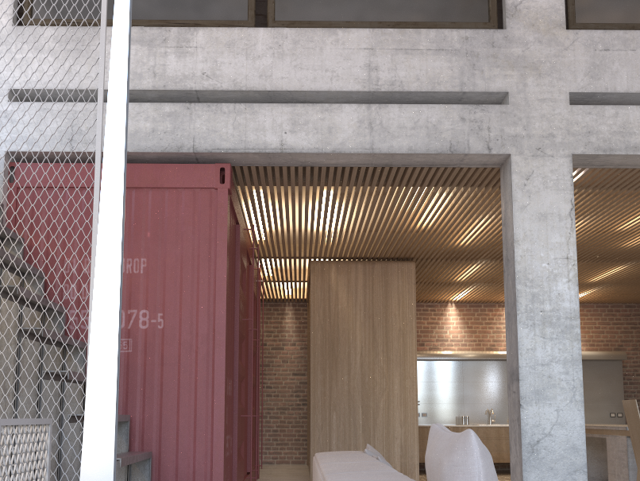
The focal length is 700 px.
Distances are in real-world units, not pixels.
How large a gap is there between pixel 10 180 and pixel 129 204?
3.50 feet

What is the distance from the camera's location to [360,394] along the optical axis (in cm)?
941

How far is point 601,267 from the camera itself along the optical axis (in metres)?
10.6

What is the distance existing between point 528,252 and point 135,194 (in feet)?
11.1

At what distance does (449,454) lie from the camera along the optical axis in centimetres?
197

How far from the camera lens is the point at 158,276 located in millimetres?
5913

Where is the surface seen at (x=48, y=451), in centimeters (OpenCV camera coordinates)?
(-178, 137, 440)

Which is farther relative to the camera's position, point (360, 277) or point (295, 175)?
point (360, 277)

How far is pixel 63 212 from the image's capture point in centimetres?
603

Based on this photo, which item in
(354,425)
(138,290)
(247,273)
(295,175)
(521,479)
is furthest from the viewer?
(354,425)

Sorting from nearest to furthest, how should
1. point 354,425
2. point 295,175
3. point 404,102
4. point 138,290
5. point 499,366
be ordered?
1. point 138,290
2. point 404,102
3. point 295,175
4. point 354,425
5. point 499,366

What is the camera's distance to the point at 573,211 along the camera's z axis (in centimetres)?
602

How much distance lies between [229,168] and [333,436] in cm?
462

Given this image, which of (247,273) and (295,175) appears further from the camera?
(247,273)

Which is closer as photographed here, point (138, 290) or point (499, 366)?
point (138, 290)

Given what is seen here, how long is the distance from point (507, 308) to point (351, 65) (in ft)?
8.24

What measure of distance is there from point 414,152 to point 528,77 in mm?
1211

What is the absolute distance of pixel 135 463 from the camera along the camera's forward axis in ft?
17.7

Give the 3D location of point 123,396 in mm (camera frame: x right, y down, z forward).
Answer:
(-1636, 1288, 5656)

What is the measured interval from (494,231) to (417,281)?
333 centimetres

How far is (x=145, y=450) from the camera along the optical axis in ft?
18.2

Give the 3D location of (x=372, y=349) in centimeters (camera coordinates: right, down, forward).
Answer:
(73, 151, 957)

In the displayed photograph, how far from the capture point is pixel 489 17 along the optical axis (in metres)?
6.55
